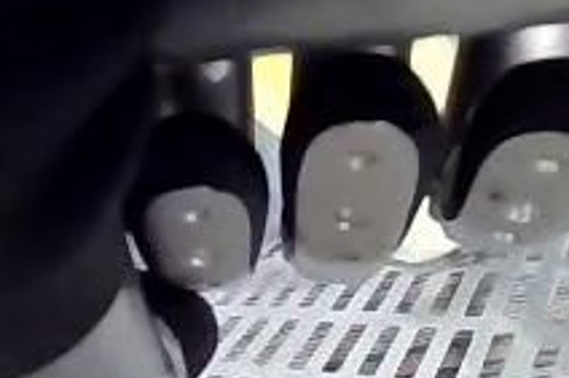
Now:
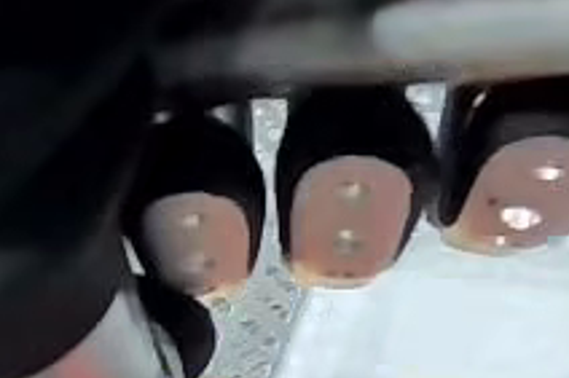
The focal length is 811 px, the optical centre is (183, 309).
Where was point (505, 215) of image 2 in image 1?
on the gripper
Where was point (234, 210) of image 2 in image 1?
on the gripper
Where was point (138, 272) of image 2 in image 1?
on the gripper
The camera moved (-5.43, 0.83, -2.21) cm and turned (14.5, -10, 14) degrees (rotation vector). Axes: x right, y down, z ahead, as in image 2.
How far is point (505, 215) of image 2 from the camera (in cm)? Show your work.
Same point in image 1: it moves with the camera, so can't triangulate
Estimated depth ≈ 9.7 cm
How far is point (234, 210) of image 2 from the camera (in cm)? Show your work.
Same point in image 1: it moves with the camera, so can't triangulate
Estimated depth ≈ 9.4 cm
